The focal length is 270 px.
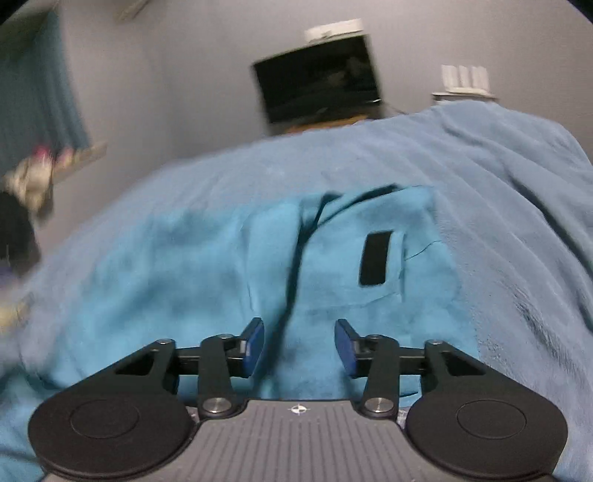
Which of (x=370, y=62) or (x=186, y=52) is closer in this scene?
(x=370, y=62)

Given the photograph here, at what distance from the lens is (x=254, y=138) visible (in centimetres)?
196.8

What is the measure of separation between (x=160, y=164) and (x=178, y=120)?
42.0cm

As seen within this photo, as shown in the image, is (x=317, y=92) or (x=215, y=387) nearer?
(x=215, y=387)

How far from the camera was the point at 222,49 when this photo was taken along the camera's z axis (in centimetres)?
159.4

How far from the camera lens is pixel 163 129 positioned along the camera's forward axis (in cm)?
207.4

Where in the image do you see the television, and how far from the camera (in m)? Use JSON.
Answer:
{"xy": [318, 81], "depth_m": 1.475}

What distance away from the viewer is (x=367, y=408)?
5.6cm

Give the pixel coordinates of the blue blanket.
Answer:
(501, 178)

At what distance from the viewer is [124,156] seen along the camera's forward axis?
1794 millimetres

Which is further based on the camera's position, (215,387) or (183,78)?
(183,78)

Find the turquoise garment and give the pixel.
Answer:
(207, 266)

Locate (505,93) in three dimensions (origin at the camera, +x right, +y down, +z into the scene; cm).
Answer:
(131.2, -102.7, 113.0)

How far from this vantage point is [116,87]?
1.57 metres

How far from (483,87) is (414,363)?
1.90 m

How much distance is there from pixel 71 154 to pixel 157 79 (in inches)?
40.78

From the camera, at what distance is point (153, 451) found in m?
0.04

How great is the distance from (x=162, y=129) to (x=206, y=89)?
1.837ft

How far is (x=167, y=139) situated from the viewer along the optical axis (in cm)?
212.9

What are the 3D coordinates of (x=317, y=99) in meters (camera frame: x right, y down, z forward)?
(0.132, -0.999, 1.553)
